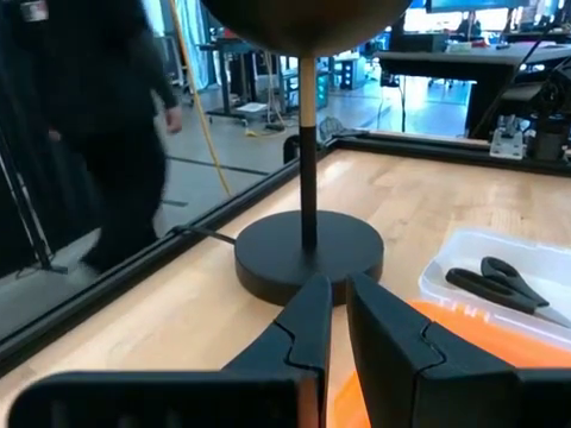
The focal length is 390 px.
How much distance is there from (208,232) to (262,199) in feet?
0.447

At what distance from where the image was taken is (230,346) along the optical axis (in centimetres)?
30.2

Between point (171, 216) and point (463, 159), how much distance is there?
2.203 meters

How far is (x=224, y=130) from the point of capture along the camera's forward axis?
4567 mm

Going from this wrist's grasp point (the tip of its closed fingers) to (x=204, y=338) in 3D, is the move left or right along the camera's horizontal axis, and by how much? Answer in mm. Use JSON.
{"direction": "left", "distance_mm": 80}

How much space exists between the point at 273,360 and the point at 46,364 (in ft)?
1.005

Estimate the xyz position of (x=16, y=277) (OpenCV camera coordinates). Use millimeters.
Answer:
(-1330, 315, 1930)

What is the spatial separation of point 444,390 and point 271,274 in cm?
29.6

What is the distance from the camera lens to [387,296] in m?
0.087

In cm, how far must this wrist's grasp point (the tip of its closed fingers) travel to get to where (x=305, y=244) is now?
27.5

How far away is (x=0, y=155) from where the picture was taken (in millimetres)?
1814

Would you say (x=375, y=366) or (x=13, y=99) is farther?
(x=13, y=99)

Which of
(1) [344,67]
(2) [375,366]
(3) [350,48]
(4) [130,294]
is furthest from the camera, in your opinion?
(1) [344,67]

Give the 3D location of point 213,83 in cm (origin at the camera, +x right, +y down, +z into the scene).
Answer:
(-100.3, -182.3, 543.6)

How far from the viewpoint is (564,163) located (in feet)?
1.972

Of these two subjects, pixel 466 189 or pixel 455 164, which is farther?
pixel 455 164

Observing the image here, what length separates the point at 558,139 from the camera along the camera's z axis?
1.959ft

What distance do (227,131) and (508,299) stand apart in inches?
173.06

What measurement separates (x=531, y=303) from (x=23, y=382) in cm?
39.6

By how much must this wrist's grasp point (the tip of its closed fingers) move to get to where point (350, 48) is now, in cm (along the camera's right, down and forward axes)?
(3.5, -14.5, 18.0)

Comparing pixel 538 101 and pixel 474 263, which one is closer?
pixel 474 263

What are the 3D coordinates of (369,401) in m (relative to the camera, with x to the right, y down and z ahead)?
(0.019, 0.042, 0.085)

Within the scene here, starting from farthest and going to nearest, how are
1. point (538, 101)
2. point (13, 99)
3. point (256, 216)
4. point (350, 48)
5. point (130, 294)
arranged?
point (13, 99) → point (538, 101) → point (256, 216) → point (130, 294) → point (350, 48)

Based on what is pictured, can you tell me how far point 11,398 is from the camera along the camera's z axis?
10.51 inches

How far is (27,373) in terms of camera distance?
11.26 inches

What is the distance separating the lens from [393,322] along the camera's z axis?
73 mm

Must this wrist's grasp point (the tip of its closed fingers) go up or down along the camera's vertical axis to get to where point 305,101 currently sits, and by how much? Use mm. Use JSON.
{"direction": "up", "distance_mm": 115}
